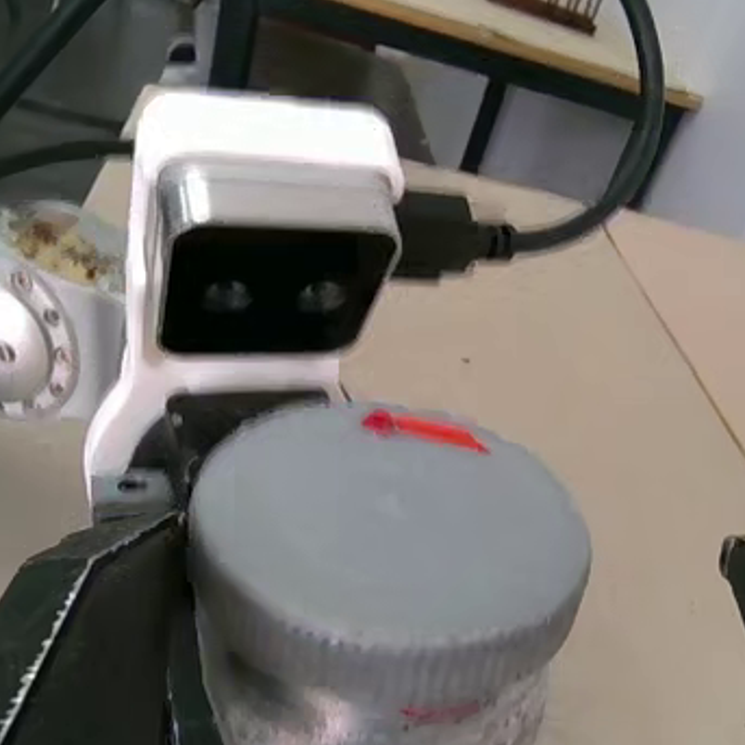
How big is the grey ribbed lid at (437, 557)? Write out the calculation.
Actual span ≈ 4.5 cm
Edges: (191, 538), (587, 569)
Apparent span = √((587 - 191)² + (569 - 538)²) = 397 px
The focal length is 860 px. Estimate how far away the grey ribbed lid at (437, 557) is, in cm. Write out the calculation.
Distance from the camera = focal length · actual span / apparent span = 860 · 4.5 / 397 = 9.7 cm
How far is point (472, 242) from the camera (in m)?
0.18
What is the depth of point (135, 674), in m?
0.08
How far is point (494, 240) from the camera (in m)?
0.18
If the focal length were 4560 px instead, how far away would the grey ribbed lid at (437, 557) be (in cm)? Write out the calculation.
Distance from the camera = focal length · actual span / apparent span = 4560 · 4.5 / 397 = 51.7 cm
